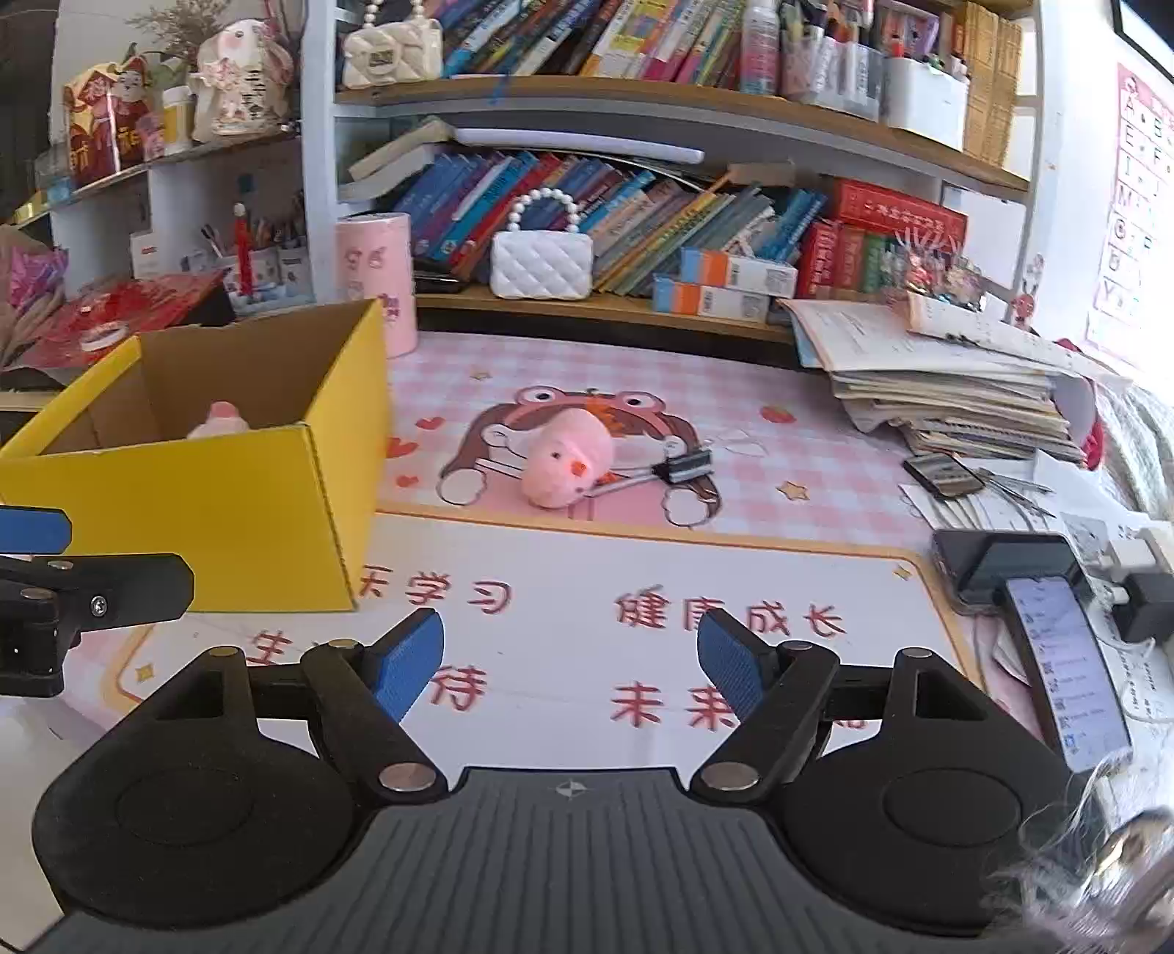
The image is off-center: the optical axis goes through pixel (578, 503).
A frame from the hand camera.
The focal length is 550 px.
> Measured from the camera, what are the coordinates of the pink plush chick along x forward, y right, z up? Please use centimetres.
(36.0, 0.4, 2.3)
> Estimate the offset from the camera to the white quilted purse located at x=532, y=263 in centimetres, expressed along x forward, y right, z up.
(63.5, -4.1, 27.5)
